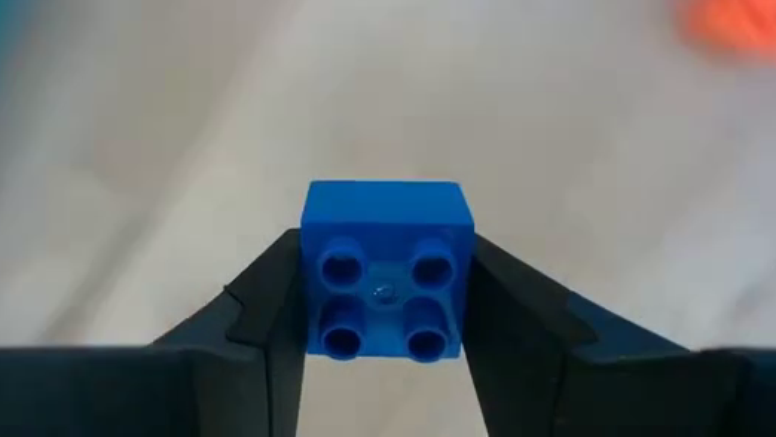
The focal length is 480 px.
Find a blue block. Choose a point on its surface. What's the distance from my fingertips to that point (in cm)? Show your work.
Where the fingertips would meet: at (380, 258), depth ≈ 11.0 cm
Blue block: at (387, 271), depth ≈ 9.0 cm
Forward = object depth - fingertip depth = 9.0 - 11.0 = -2.0 cm
Right of the fingertips ≈ -0.1 cm
Down from the fingertips ≈ -0.1 cm
Straight-line distance = sqrt(forward^2 + right^2 + down^2) = sqrt((-2.0)^2 + (-0.1)^2 + (-0.1)^2) = 2.0 cm
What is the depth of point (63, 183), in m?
0.219
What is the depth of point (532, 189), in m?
0.210
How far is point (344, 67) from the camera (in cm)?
20.3
